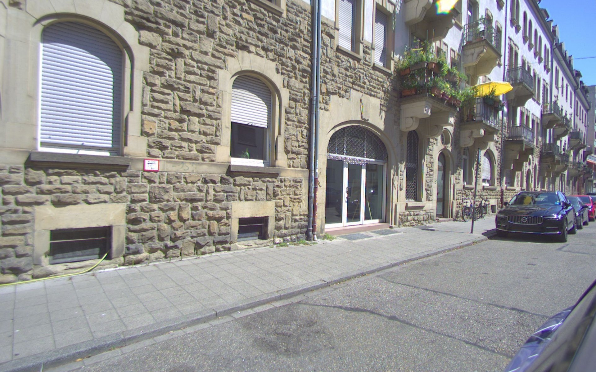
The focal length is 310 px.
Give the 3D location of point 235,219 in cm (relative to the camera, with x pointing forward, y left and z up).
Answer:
(658, 125, -77)

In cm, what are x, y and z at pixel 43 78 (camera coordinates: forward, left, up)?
(464, 378, 150)

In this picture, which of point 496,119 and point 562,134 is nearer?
point 496,119

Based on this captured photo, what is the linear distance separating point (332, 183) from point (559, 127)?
30751mm

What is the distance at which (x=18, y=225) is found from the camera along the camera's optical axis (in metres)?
4.26

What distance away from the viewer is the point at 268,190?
23.4 ft

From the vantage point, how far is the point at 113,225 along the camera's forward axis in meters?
5.06

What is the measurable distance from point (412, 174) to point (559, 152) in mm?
23304

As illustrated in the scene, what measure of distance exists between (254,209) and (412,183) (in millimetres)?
7781

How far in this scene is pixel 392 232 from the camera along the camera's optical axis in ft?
32.0

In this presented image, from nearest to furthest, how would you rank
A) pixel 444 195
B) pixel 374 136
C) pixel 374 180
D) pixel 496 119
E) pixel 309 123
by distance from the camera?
1. pixel 309 123
2. pixel 374 136
3. pixel 374 180
4. pixel 444 195
5. pixel 496 119

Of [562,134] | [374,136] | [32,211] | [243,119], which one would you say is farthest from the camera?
[562,134]

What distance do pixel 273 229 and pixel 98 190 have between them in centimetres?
363

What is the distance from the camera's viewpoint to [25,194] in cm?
431

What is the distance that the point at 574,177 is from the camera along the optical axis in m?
39.4

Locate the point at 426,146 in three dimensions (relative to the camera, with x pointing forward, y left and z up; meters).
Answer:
(12.49, -5.38, 1.39)

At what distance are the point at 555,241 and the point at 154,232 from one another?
37.3ft

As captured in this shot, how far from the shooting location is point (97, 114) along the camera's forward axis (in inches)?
200

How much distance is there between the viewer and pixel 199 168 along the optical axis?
6.02m

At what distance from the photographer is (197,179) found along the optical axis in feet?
19.7

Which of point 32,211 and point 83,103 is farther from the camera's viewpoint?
point 83,103

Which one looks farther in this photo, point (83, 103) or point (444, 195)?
point (444, 195)

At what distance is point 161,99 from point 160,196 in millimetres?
1688
